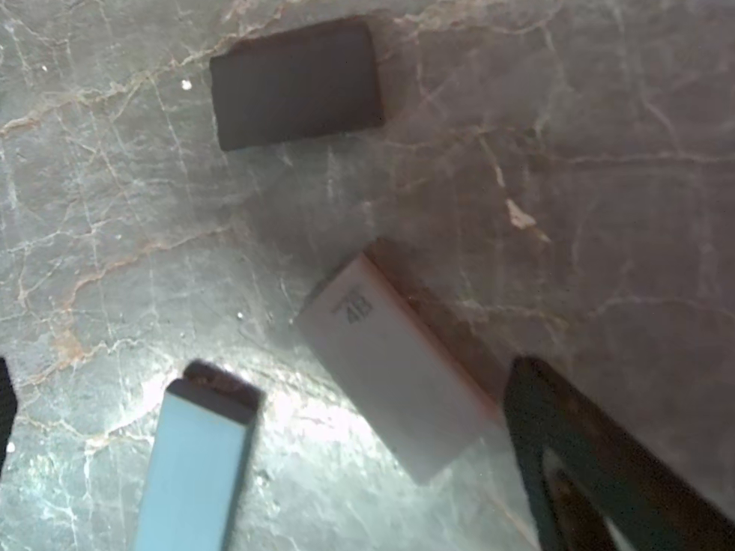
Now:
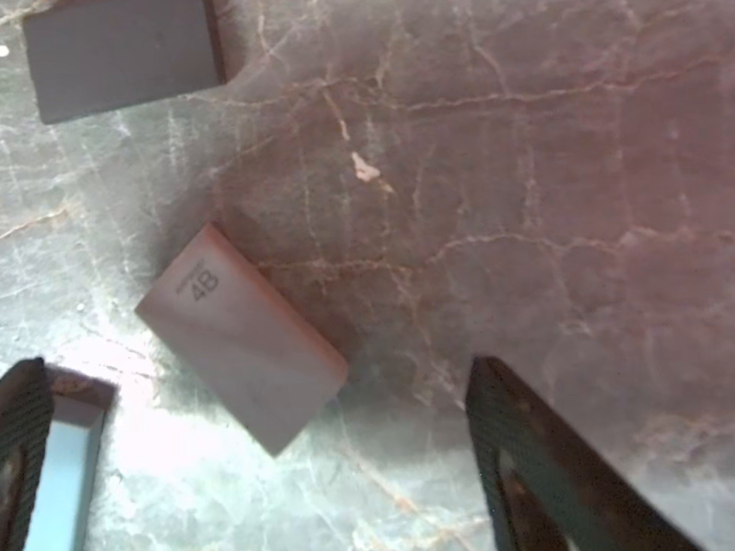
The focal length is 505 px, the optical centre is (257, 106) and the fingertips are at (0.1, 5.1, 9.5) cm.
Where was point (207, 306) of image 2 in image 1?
[360, 330]
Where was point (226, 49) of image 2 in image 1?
[385, 93]
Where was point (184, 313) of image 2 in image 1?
[337, 333]
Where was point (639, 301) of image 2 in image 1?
out of view
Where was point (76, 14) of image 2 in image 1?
[254, 57]
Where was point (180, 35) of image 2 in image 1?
[345, 79]
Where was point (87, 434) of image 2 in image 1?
[243, 432]
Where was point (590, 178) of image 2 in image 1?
out of view
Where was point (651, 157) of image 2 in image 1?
out of view
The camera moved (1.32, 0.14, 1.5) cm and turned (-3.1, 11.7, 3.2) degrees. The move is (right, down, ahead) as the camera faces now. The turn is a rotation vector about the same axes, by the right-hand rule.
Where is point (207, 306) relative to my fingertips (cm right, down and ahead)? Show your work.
Match in image 1: (360, 330)
Lens distortion: small
With the camera's turn undone = (360, 330) rotated by (3.1, -11.7, -3.2) degrees = (265, 290)
Parallax in x = 265 - 207 = 58 px
Pixels from centre = 265 - 257 = 8 px
Depth = (focal length × move right - pixels from centre × move ahead) / parallax = (505 × 1.32 - 8 × 1.5) / 58 = (666.6 - 12) / 58 = 654.6 / 58 = 11.3 cm
Right of the camera ≈ -1.1 cm
Down from the camera ≈ 4.2 cm
From the fingertips = (right, down, depth) - fingertips = (-1.1, 4.2, 11.3) - (0.1, 5.1, 9.5) = (-1.2, -0.9, 1.8) cm
Between the fingers? no
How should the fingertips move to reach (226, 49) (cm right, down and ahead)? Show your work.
Match in image 1: (385, 93)
Lens distortion: small
With the camera's turn undone = (385, 93) rotated by (3.1, -11.7, -3.2) degrees = (278, 62)
Parallax in x = 278 - 226 = 52 px
Pixels from centre = 278 - 257 = 21 px
Depth = (focal length × move right - pixels from centre × move ahead) / parallax = (505 × 1.32 - 21 × 1.5) / 52 = (666.6 - 31.5) / 52 = 635.1 / 52 = 12.2 cm
Right of the camera = (x - centre x) × depth / focal length = (226 - 257) × 12.2 / 505 = -0.7 cm
Down from the camera = (y - centre y) × depth / focal length = (49 - 106) × 12.2 / 505 = -1.4 cm
From the fingertips = (right, down, depth) - fingertips = (-0.7, -1.4, 12.2) - (0.1, 5.1, 9.5) = (-0.8, -6.5, 2.7) cm
Between the fingers? no
